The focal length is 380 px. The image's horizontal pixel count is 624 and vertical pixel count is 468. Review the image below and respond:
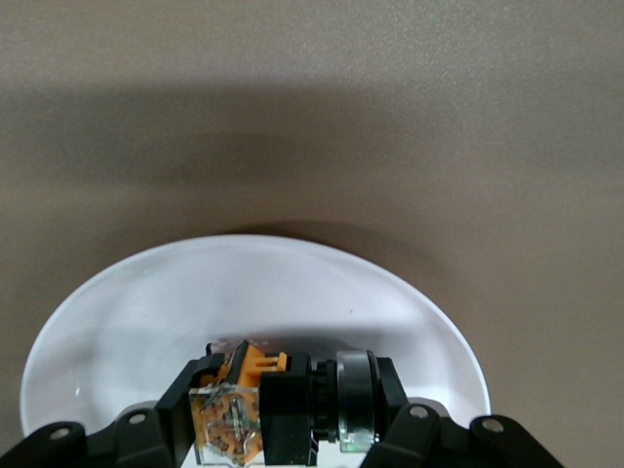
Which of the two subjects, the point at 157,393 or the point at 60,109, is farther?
the point at 157,393

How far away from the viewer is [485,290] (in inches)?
5.88

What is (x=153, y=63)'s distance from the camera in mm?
120

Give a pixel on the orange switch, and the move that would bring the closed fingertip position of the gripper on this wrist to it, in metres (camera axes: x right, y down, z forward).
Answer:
(256,403), offset (-0.008, -0.003, -0.037)

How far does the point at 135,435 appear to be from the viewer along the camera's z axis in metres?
0.10

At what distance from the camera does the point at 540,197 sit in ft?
0.45

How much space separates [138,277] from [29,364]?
51 millimetres

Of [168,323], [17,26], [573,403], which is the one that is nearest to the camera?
[17,26]

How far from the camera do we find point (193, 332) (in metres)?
0.15

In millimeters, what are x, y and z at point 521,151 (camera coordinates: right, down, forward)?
(72, -29, 130)

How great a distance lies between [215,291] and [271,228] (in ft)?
0.10

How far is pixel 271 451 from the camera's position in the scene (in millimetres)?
127

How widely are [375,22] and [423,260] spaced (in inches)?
3.31

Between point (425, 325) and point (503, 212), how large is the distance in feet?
0.17

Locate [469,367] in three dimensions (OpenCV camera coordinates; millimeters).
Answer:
(61, 52, 148)

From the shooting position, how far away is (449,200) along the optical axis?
0.447 ft

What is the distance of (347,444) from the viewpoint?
12.6cm

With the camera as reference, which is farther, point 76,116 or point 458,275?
point 458,275
